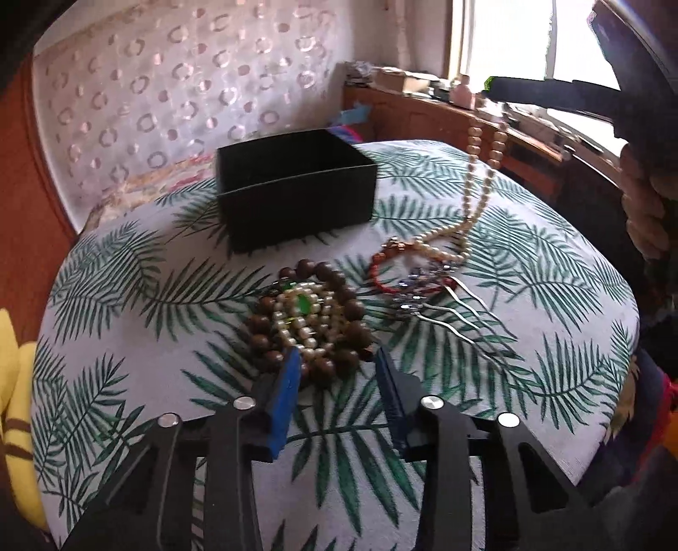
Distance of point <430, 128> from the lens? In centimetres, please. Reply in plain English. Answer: From the lens, point <430, 128> is about 127.9 centimetres away.
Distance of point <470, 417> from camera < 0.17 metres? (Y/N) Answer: Y
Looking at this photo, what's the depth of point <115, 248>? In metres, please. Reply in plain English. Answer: The camera is separated from point <115, 248> by 0.213 metres.
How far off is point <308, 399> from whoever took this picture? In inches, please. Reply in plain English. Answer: In camera coordinates, point <308, 399> has a depth of 5.0 inches.
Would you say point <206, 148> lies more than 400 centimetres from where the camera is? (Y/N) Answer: N
